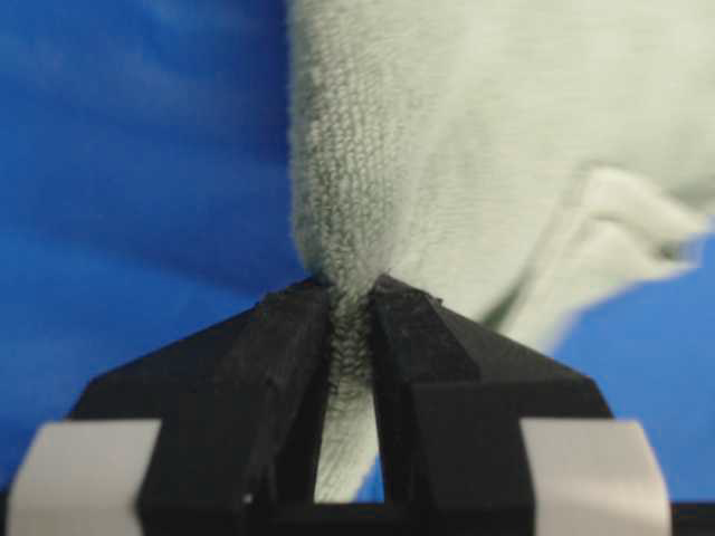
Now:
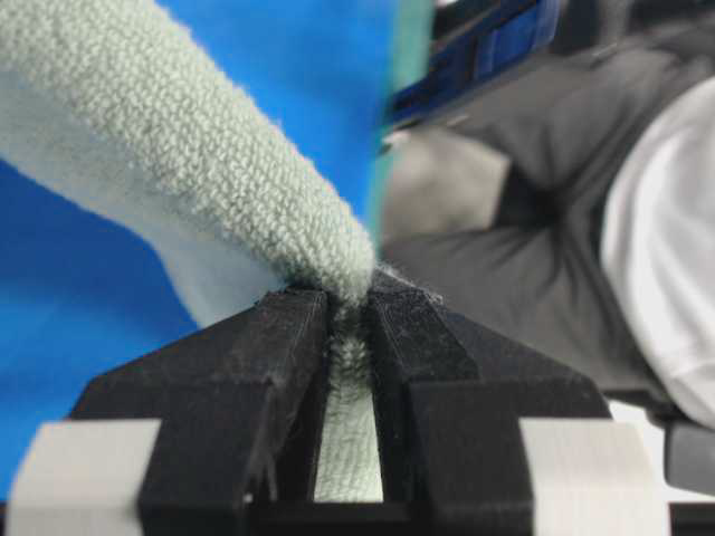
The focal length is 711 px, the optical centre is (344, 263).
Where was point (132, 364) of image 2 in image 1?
on the gripper
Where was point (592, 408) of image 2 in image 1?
on the gripper
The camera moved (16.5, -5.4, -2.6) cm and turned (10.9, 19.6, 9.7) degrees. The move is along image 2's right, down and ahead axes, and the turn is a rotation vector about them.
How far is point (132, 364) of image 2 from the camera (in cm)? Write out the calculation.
Same point in image 1: it moves with the camera, so can't triangulate
Depth by eye ≈ 11.5 cm
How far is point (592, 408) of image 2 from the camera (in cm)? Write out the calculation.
Same point in image 1: it moves with the camera, so can't triangulate
Depth by eye ≈ 9.9 cm
